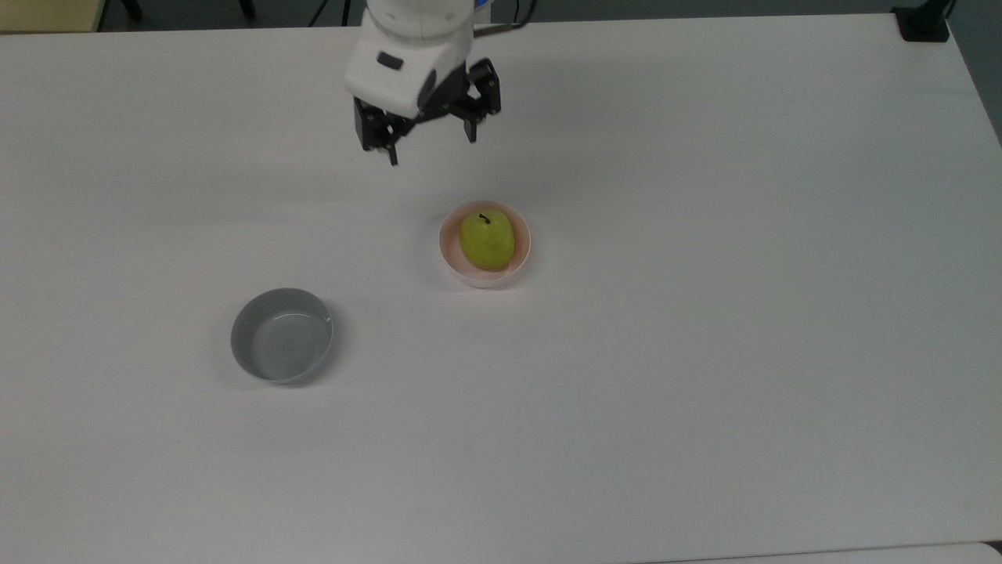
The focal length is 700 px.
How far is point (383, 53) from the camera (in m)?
0.559
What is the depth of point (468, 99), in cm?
73.0
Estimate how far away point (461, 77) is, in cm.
63.9
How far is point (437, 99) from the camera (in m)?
0.637
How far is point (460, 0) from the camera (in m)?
0.542
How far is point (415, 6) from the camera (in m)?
0.527
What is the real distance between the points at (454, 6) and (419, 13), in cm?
2.9
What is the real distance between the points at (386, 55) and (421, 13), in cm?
4.7
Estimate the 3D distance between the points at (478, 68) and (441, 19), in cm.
14.6
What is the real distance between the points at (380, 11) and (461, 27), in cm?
6.5
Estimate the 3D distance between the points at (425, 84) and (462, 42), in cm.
5.1
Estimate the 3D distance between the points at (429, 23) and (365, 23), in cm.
5.9
